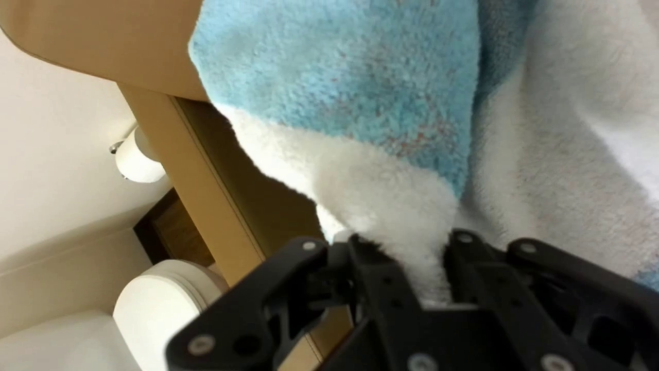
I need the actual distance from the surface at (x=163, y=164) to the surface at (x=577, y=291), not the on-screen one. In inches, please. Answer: Straight line: 21.3 inches.
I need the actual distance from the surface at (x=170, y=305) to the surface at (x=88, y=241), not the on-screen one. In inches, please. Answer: Straight line: 29.6 inches.
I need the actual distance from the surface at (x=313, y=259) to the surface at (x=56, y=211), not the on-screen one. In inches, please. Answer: Straight line: 51.1 inches.
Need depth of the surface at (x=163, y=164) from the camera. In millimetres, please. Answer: Somewhere near 545 millimetres.
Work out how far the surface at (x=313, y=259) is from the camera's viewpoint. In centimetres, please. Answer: About 11.5 centimetres.
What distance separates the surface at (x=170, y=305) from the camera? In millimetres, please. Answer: 1093 millimetres, roughly.
